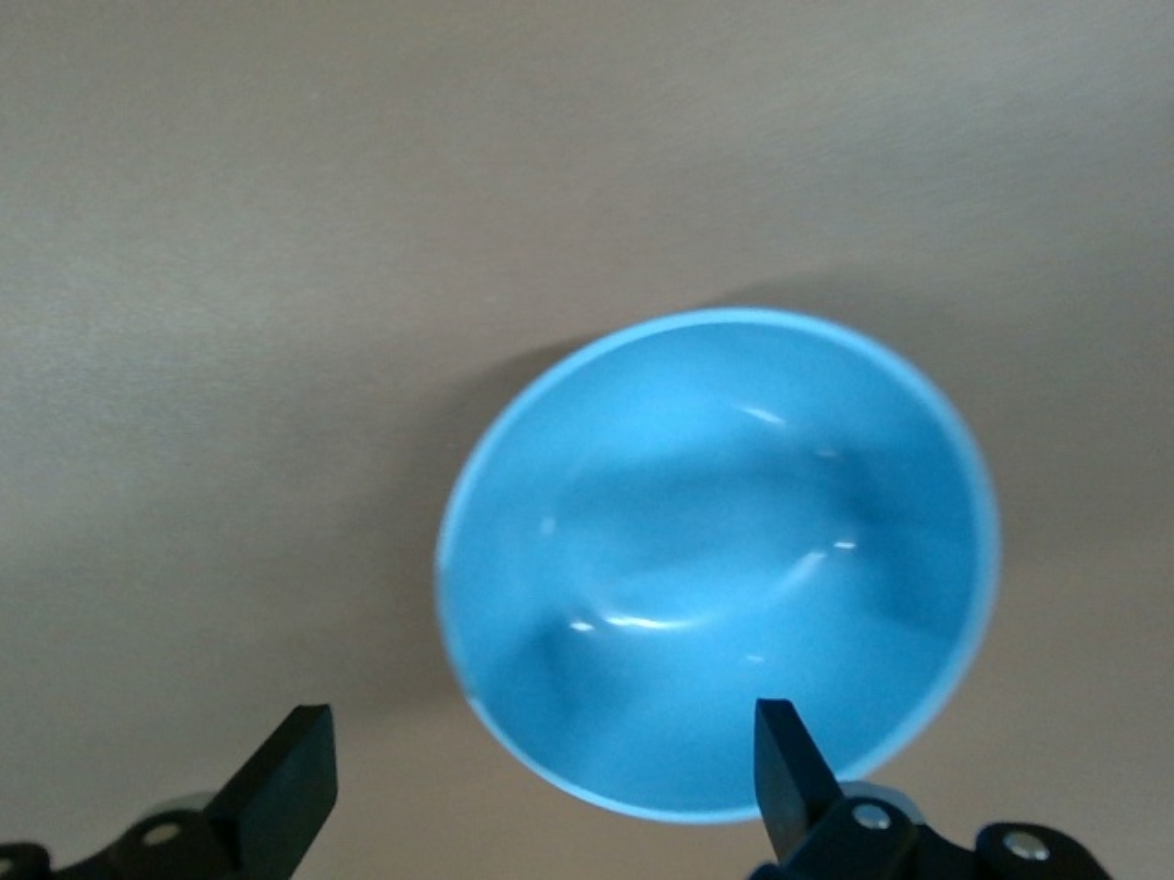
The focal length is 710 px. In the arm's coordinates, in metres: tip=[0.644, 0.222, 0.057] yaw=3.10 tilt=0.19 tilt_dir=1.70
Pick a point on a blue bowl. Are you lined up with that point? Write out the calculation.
Blue bowl: at (730, 508)
Where the gripper would land: (551, 638)
Gap right in the image ≈ 0.054 m
Gap up in the image ≈ 0.028 m
Image right, in the arm's axes = (cos(yaw), sin(yaw)) = (cos(3.10), sin(3.10)) = (-0.999, 0.042)
Image up, in the arm's axes = (-sin(yaw), cos(yaw)) = (-0.042, -0.999)
Move = gap right × image right + gap up × image up = 0.054 × (-0.999, 0.042) + 0.028 × (-0.042, -0.999) = (-0.055, -0.026) m
Target = tip + move = (0.644, 0.222) + (-0.055, -0.026) = (0.589, 0.196) m
Distance to move = √((-0.055)² + (-0.026)²) = 0.061 m
Lined up (within 0.02 m)? 0.061 ≥ 0.02, so no
